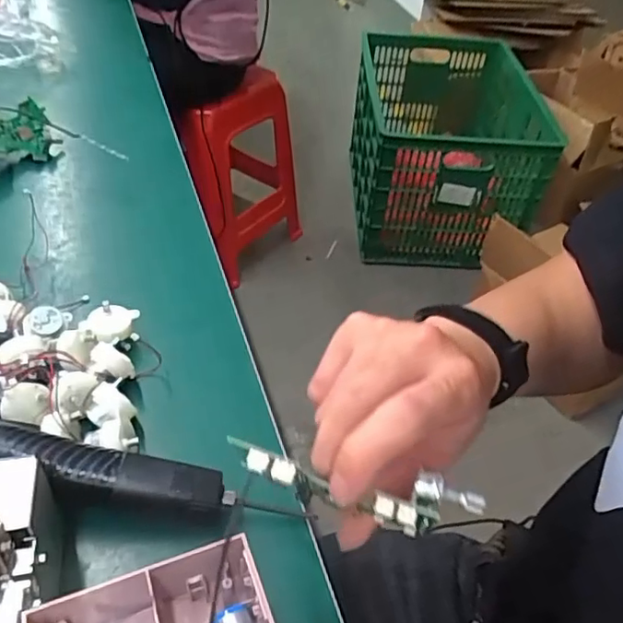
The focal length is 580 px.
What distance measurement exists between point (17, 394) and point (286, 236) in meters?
1.27

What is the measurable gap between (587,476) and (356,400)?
1.091 feet

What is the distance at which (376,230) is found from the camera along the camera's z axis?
1579mm

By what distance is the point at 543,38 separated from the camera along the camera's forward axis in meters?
2.14

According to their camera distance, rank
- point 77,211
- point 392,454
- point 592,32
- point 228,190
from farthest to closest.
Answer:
point 592,32
point 228,190
point 77,211
point 392,454

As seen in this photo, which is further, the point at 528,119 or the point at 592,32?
the point at 592,32

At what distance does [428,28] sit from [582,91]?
0.79 m

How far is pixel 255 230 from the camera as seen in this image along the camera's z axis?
5.122 ft

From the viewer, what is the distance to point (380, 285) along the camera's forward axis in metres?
1.69

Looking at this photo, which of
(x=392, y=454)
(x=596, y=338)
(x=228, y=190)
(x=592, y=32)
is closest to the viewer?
(x=392, y=454)

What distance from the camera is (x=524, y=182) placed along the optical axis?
4.813ft

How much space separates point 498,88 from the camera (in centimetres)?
183.6

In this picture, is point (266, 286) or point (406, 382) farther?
point (266, 286)

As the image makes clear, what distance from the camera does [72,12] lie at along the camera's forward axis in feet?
3.06

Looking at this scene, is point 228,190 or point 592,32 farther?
point 592,32

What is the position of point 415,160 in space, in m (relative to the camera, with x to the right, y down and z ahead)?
(0.256, -0.373, 1.430)

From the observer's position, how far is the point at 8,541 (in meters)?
0.27

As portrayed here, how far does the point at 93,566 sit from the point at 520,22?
238.0cm

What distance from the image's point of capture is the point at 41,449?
0.34 meters

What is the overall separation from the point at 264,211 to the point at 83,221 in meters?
0.99

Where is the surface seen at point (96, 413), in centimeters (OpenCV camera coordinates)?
(-14.5, 6.9, 39.1)

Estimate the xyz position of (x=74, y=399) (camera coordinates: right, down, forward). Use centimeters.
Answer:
(-16.3, 6.0, 39.7)

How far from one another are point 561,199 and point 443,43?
23.36 inches
